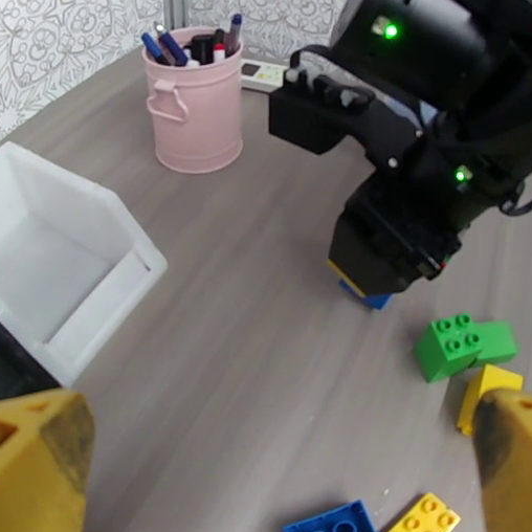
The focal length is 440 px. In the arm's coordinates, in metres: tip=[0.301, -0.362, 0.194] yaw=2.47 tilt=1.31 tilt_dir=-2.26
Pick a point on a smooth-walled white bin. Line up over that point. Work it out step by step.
Smooth-walled white bin: at (42, 243)
Where the gripper would land: (264, 515)
Offset right in the picture: about -0.201 m
Offset up in the picture: about 0.206 m
Picture right, in the arm's axes = (cos(yaw), sin(yaw)) = (cos(2.47), sin(2.47)) = (-0.783, 0.622)
Picture up, in the arm's axes = (-sin(yaw), cos(yaw)) = (-0.622, -0.783)
Move = offset right * picture right + offset up * picture up = -0.201 * (-0.783, 0.622) + 0.206 * (-0.622, -0.783) = (0.029, -0.286) m
Target = tip + move = (0.301, -0.362) + (0.029, -0.286) = (0.330, -0.648) m
Length of the move = sqrt(0.029^2 + (-0.286)^2) = 0.287 m
Lined up before the move (within 0.02 m)? 0.287 >= 0.02, so no
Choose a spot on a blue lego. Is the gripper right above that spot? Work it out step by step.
Blue lego: at (348, 525)
Where the gripper would land: (264, 515)
Offset right in the picture: about 0.048 m
Offset up in the picture: about -0.010 m
Picture right, in the arm's axes = (cos(yaw), sin(yaw)) = (cos(2.47), sin(2.47)) = (-0.783, 0.622)
Picture up, in the arm's axes = (-sin(yaw), cos(yaw)) = (-0.622, -0.783)
Move = offset right * picture right + offset up * picture up = 0.048 * (-0.783, 0.622) + (-0.010) * (-0.622, -0.783) = (-0.031, 0.038) m
Target = tip + move = (0.301, -0.362) + (-0.031, 0.038) = (0.270, -0.324) m
Length of the move = sqrt((-0.031)^2 + 0.038^2) = 0.049 m
Lined up (within 0.02 m)? 0.049 >= 0.02, so no
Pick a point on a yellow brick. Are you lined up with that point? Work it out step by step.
Yellow brick: at (493, 376)
Where the gripper would land: (264, 515)
Offset right in the picture: about 0.151 m
Offset up in the picture: about 0.074 m
Picture right, in the arm's axes = (cos(yaw), sin(yaw)) = (cos(2.47), sin(2.47)) = (-0.783, 0.622)
Picture up, in the arm's axes = (-sin(yaw), cos(yaw)) = (-0.622, -0.783)
Move = offset right * picture right + offset up * picture up = 0.151 * (-0.783, 0.622) + 0.074 * (-0.622, -0.783) = (-0.164, 0.036) m
Target = tip + move = (0.301, -0.362) + (-0.164, 0.036) = (0.137, -0.326) m
Length of the move = sqrt((-0.164)^2 + 0.036^2) = 0.168 m
Lined up (within 0.02 m)? 0.168 >= 0.02, so no
